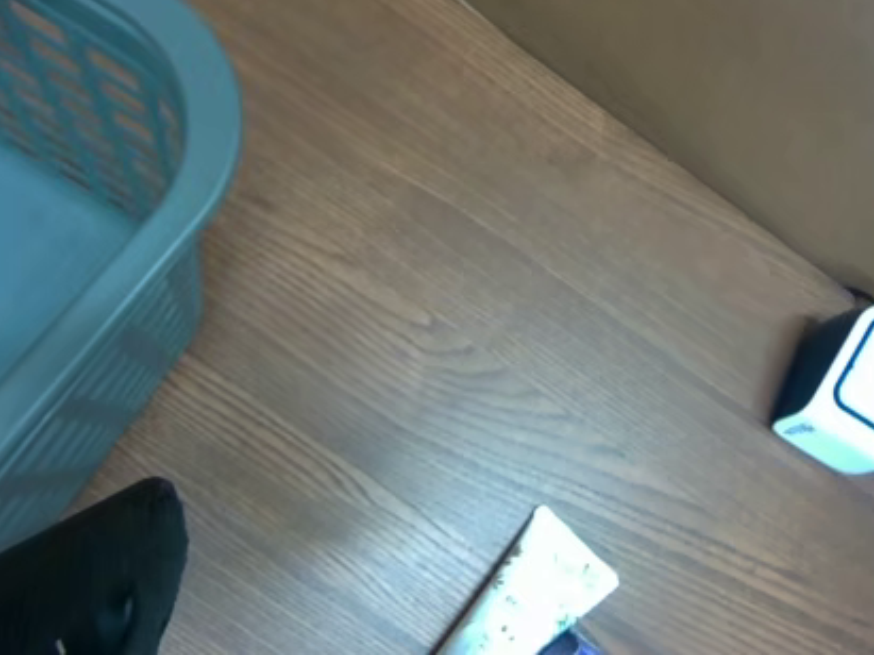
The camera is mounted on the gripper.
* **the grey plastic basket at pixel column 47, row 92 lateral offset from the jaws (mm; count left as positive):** 248
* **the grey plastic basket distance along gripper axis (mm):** 281
